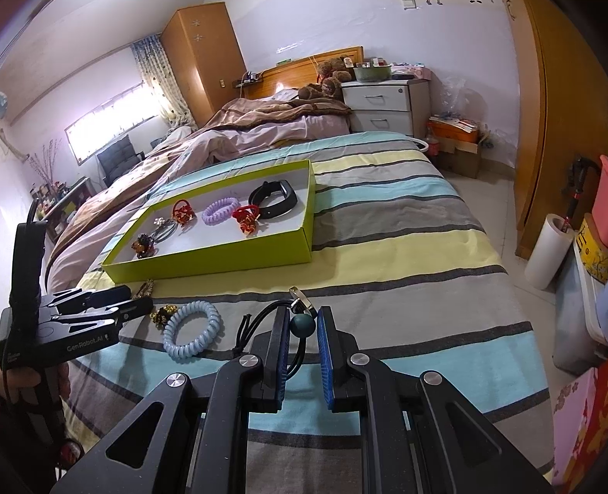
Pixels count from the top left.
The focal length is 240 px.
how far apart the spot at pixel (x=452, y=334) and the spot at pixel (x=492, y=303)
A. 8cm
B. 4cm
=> B. 4cm
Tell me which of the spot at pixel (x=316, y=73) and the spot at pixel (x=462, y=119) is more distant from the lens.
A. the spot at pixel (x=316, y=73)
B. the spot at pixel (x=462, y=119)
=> A. the spot at pixel (x=316, y=73)
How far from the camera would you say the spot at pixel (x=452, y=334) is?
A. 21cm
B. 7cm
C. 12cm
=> C. 12cm
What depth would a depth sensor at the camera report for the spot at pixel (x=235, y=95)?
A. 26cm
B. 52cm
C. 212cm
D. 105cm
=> C. 212cm
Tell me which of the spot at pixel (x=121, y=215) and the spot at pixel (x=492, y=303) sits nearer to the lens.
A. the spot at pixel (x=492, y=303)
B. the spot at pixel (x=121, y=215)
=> A. the spot at pixel (x=492, y=303)
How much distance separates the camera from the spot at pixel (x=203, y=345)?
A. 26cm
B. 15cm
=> B. 15cm
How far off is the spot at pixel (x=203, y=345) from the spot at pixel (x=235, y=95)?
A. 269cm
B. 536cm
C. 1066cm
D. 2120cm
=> A. 269cm
